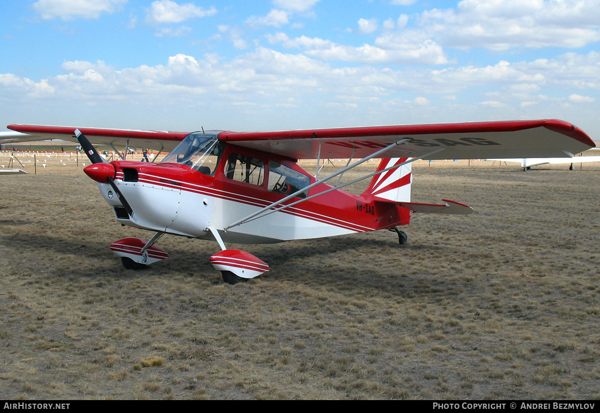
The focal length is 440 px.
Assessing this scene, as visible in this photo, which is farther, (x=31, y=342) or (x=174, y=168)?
(x=174, y=168)

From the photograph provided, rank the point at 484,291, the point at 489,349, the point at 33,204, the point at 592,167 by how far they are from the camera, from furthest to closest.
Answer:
the point at 592,167 → the point at 33,204 → the point at 484,291 → the point at 489,349

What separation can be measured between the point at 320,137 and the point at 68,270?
449 centimetres

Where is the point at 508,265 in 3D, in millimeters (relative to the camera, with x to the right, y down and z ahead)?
(3610, 1013, 7660)

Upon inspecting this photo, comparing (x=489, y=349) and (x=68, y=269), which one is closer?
(x=489, y=349)

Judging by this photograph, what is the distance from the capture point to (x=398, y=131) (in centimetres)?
573

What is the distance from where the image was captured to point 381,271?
24.2ft

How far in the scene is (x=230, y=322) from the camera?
4.91 m

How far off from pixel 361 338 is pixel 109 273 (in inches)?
172

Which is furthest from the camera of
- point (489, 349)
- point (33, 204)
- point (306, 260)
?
point (33, 204)

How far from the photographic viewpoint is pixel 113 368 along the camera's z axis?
370 centimetres

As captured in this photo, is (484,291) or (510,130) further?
(484,291)

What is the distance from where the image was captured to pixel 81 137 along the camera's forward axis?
6672 mm

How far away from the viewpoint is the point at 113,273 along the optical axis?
693 centimetres

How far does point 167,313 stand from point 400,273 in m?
3.76

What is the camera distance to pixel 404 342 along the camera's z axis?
171 inches

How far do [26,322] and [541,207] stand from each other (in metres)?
15.2

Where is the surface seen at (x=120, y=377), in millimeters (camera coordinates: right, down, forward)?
(-1421, 1358, 3518)

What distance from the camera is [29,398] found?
10.4ft

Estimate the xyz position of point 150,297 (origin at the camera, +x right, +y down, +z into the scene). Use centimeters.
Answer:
(-194, 119, 575)

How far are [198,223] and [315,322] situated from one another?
2.61 m

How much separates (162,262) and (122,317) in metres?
2.74

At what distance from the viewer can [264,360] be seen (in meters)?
3.93
